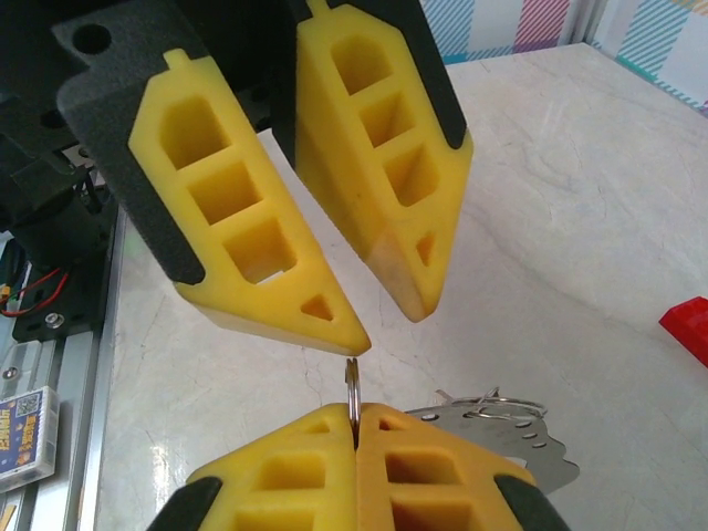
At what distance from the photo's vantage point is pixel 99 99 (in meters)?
0.071

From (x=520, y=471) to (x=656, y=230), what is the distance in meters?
0.449

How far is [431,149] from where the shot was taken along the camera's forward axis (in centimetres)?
9.0

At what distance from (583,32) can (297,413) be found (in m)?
0.784

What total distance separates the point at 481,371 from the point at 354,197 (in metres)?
0.266

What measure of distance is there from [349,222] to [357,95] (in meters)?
0.034

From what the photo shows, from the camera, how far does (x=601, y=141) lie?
1.697ft

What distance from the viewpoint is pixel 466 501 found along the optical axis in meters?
0.058

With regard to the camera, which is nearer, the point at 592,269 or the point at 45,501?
the point at 45,501

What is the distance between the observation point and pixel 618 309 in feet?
1.176

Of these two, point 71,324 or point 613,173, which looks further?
point 613,173

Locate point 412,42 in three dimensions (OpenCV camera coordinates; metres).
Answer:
(0.013, -0.046, 0.088)

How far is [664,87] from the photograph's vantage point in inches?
24.62

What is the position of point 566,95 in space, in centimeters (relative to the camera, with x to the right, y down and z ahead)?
(29.8, -23.4, 59.0)

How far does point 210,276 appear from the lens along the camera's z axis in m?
0.076

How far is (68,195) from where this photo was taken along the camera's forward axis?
0.364 meters

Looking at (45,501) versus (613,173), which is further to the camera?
(613,173)

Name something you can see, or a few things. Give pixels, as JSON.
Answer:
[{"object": "thin keyring", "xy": [352, 382]}]
